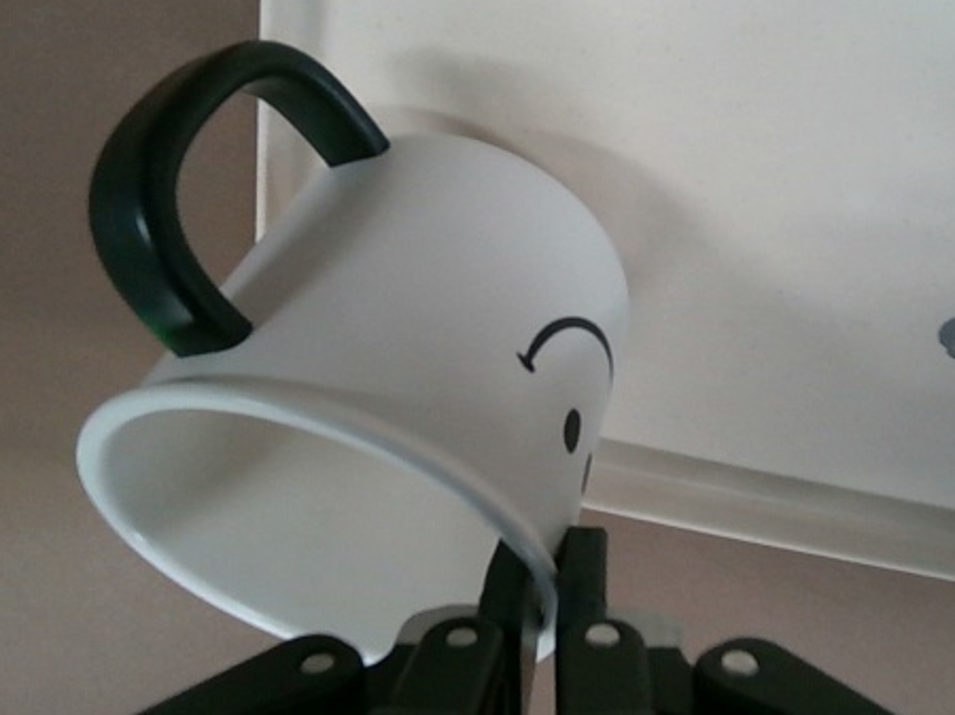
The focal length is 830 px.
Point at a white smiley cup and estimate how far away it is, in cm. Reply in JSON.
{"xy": [372, 410], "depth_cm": 12.0}
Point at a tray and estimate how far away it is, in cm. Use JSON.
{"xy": [896, 64], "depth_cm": 19.6}
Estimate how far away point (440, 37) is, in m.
0.198
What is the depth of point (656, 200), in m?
0.216
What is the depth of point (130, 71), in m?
0.209
